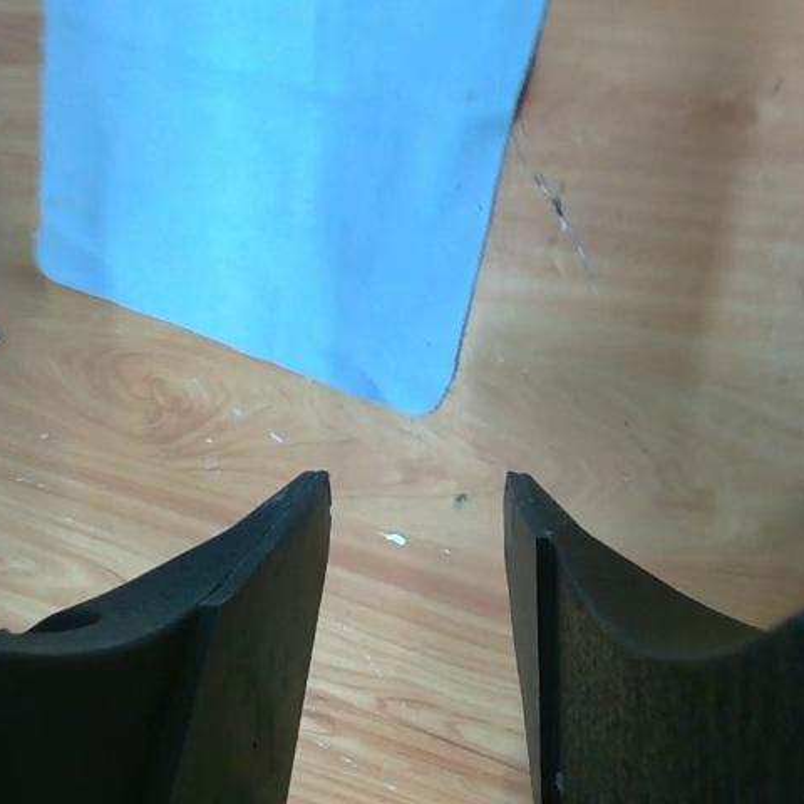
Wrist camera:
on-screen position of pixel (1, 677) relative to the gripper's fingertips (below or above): below
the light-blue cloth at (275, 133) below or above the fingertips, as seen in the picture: above
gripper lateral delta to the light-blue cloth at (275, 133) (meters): 0.04 left
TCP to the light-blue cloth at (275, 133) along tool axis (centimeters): 9
